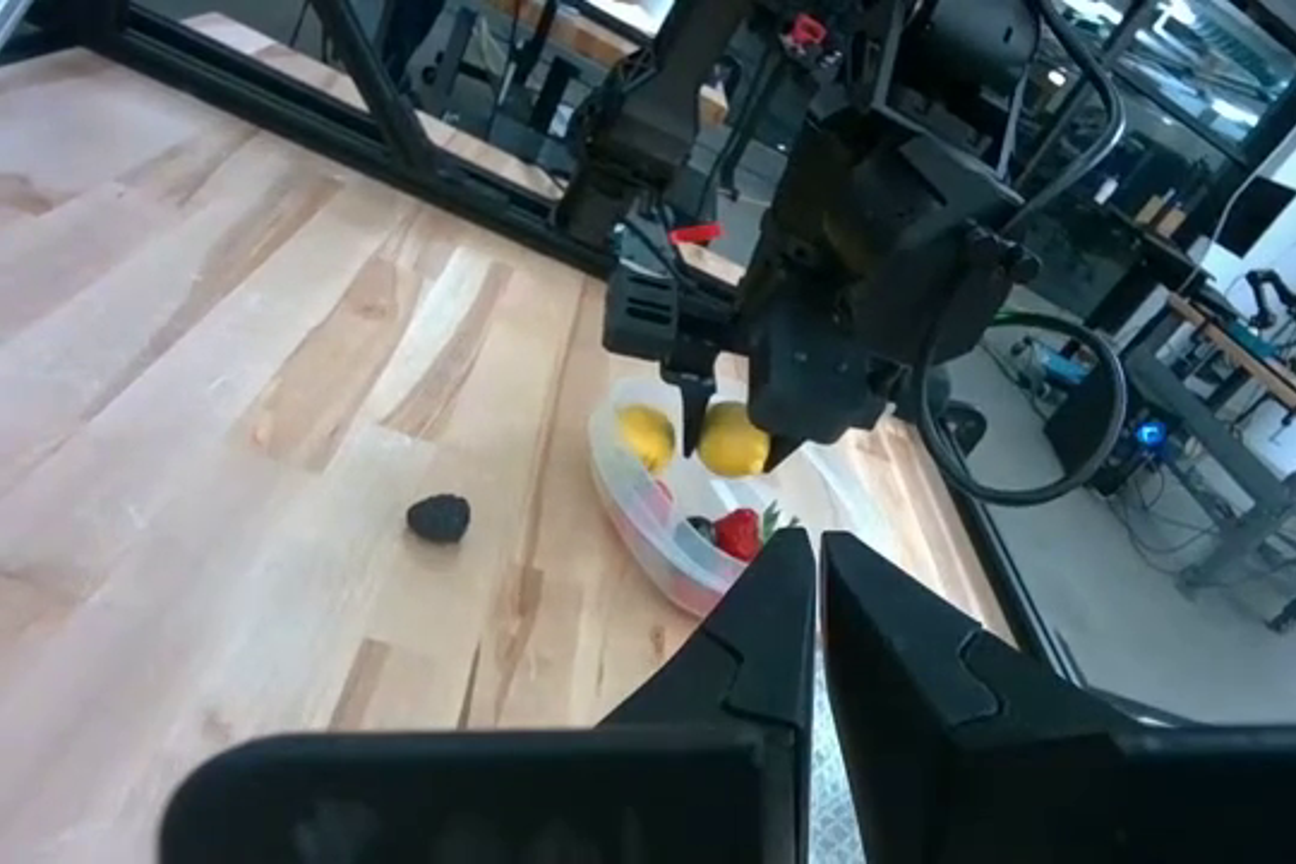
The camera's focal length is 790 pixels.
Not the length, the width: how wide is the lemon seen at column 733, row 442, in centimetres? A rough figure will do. 4 centimetres
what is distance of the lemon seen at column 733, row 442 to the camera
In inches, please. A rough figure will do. About 17 inches from the camera.
